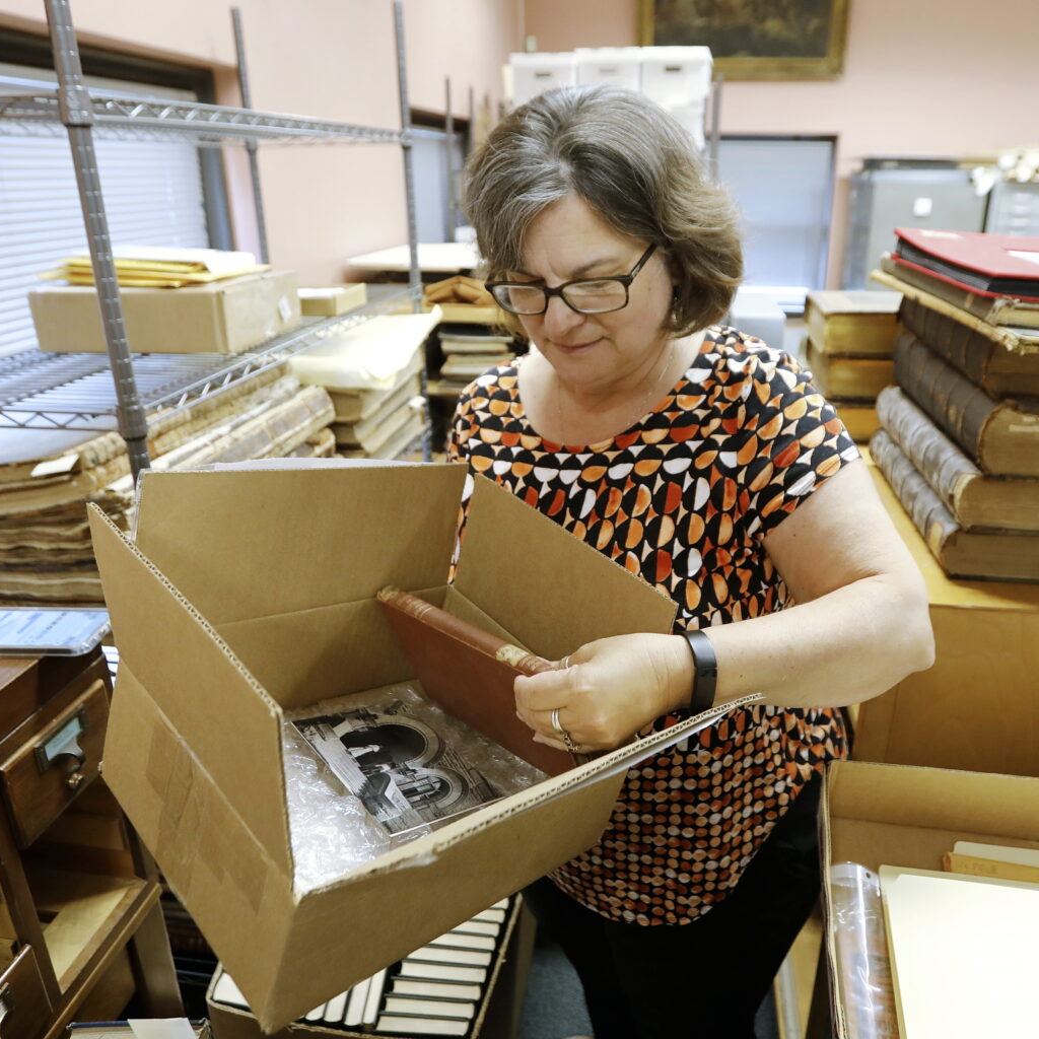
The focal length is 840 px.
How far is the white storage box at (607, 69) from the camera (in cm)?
317.0
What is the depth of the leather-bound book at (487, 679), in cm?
76.3
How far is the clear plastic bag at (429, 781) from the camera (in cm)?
74.2
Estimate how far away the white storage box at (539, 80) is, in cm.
320.1
